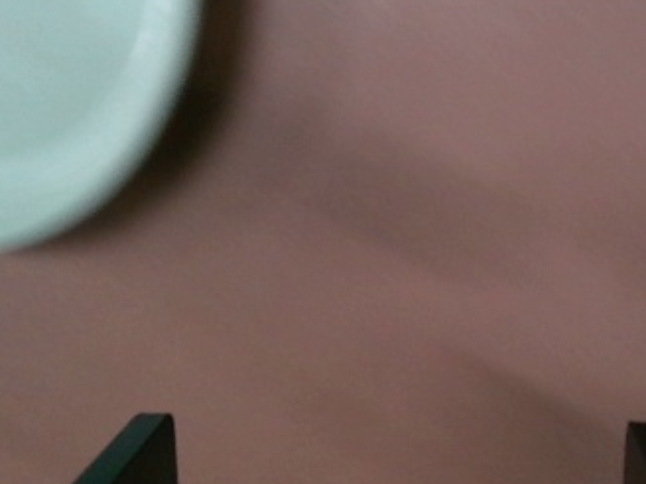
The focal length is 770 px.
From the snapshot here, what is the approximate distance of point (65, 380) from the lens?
0.317 m

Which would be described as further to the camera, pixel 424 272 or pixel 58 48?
pixel 58 48

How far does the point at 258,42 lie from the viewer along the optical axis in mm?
262

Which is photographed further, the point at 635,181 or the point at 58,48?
the point at 58,48

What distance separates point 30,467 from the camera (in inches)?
13.06

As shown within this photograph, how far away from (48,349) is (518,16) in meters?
0.217

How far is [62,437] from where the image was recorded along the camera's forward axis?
1.062 feet

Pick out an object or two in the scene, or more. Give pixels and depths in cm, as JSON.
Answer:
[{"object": "plate", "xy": [12, 69], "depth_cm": 28.9}]

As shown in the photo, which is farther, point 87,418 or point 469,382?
point 87,418

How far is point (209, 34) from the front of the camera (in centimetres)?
26.7

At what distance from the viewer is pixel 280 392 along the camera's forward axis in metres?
0.287

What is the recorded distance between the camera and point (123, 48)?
27.2 centimetres

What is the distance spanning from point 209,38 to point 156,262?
84 millimetres

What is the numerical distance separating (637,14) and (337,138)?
0.346ft

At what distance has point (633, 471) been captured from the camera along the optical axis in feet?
0.460

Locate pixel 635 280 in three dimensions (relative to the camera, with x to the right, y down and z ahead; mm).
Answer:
(100, 13, 235)

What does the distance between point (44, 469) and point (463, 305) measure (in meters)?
0.184

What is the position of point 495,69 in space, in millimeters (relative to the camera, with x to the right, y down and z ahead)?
(55, -55, 237)
